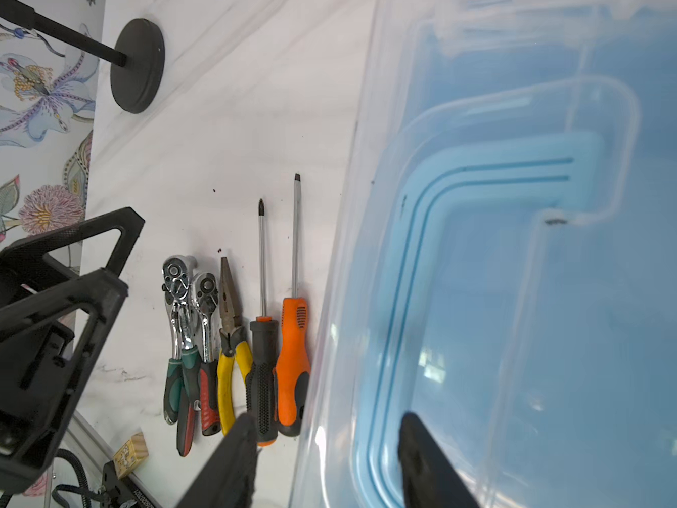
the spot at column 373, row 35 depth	0.258m.
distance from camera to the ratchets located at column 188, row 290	0.341m.
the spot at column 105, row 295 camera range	0.145m.
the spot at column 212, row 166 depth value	0.361m.
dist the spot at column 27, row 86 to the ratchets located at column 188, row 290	0.448m.
